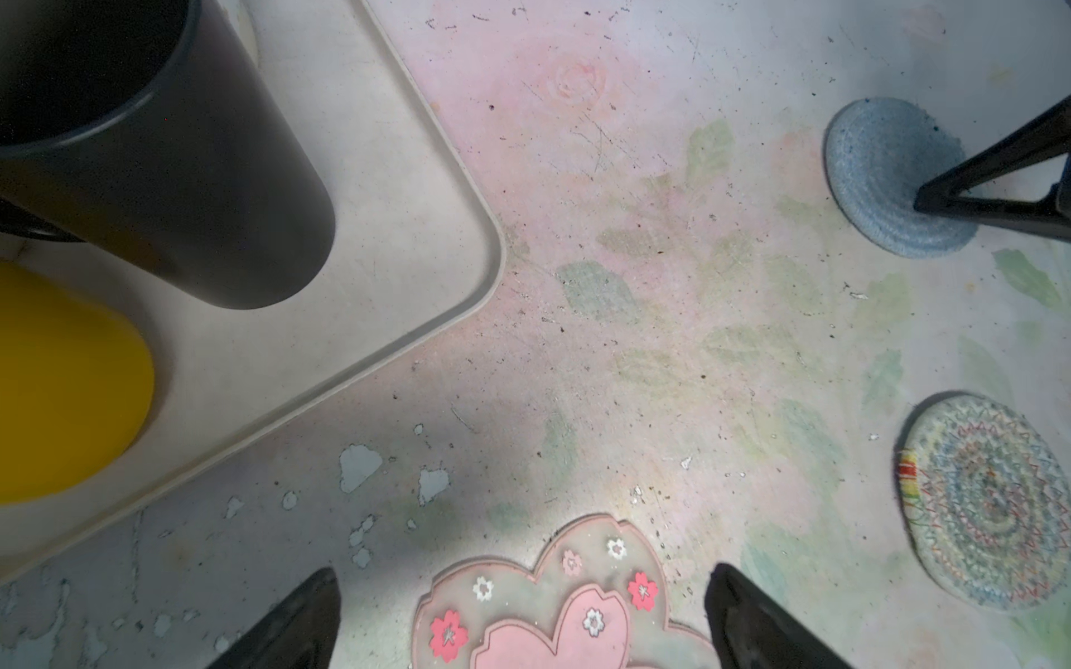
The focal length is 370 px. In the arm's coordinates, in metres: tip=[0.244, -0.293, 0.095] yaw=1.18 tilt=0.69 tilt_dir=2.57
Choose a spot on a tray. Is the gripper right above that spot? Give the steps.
Tray: at (247, 368)
Spot straight below the gripper: (491, 522)
Error right in the picture ≈ -0.114 m
Error up in the picture ≈ 0.068 m
Picture right, in the arm's axes = (cos(yaw), sin(yaw)) = (cos(1.18), sin(1.18)) = (0.381, 0.925)
Picture up, in the arm's axes = (-sin(yaw), cos(yaw)) = (-0.925, 0.381)
Move = error right · picture right + error up · picture up = -0.114 · (0.381, 0.925) + 0.068 · (-0.925, 0.381) = (-0.106, -0.080) m
New position = tip + move = (0.244, -0.293) + (-0.106, -0.080) = (0.138, -0.373) m
Distance to move = √((-0.106)² + (-0.080)²) = 0.133 m
Lined up (within 0.02 m)? 0.133 ≥ 0.02, so no
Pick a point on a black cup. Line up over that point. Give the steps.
Black cup: at (154, 161)
Spot straight below the gripper: (491, 522)
Error right in the picture ≈ -0.097 m
Error up in the picture ≈ 0.102 m
Picture right, in the arm's axes = (cos(yaw), sin(yaw)) = (cos(1.18), sin(1.18)) = (0.381, 0.925)
Picture up, in the arm's axes = (-sin(yaw), cos(yaw)) = (-0.925, 0.381)
Move = error right · picture right + error up · picture up = -0.097 · (0.381, 0.925) + 0.102 · (-0.925, 0.381) = (-0.131, -0.051) m
New position = tip + move = (0.244, -0.293) + (-0.131, -0.051) = (0.113, -0.344) m
Distance to move = √((-0.131)² + (-0.051)²) = 0.141 m
Lined up before the move (within 0.02 m)? 0.141 ≥ 0.02, so no
